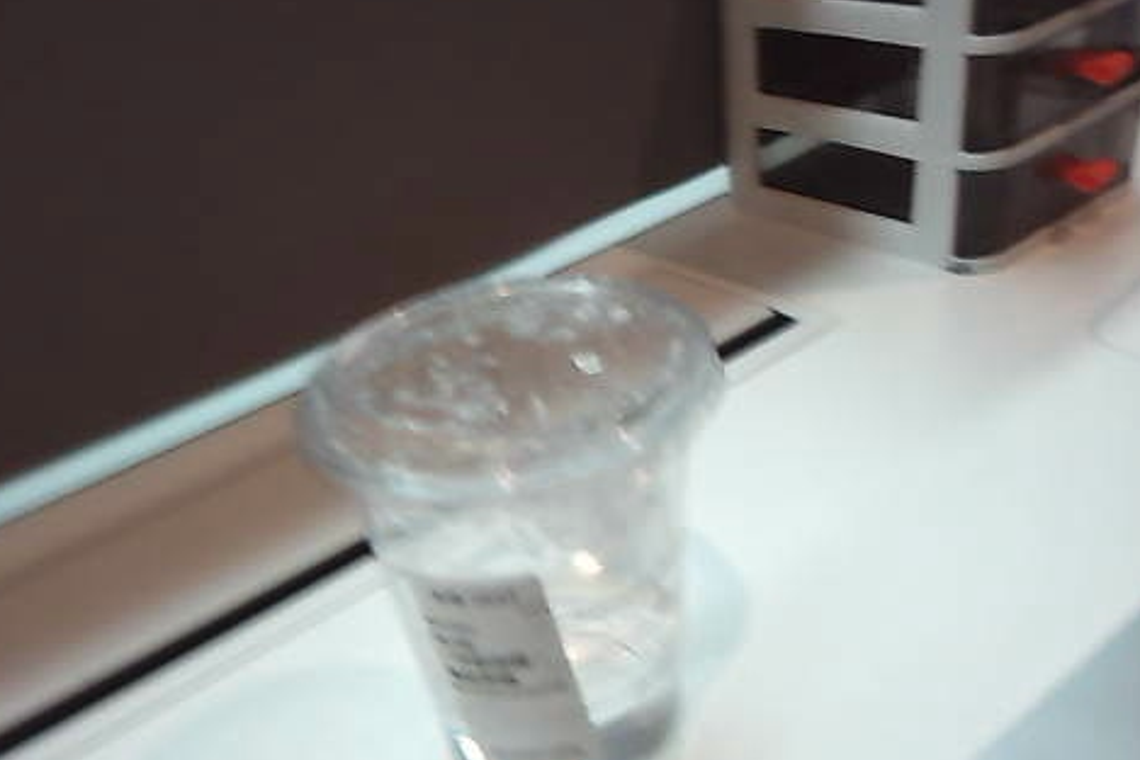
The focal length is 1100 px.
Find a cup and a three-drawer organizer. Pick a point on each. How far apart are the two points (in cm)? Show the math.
Cup: at (506, 423), depth ~ 22.8 cm
Three-drawer organizer: at (939, 25), depth ~ 46.1 cm
Difference in the image plane ~ 24.5 cm
Depth difference = 46.1 - 22.8 = 23.3 cm
Distance = sqrt(difference in the image plane**2 + depth difference**2) = sqrt(24.5**2 + 23.3**2) = 33.8 cm
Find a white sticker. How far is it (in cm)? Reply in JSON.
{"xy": [492, 630], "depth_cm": 24.2}
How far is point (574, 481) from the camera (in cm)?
21.9
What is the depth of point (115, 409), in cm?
46.1
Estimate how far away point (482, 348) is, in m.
0.252
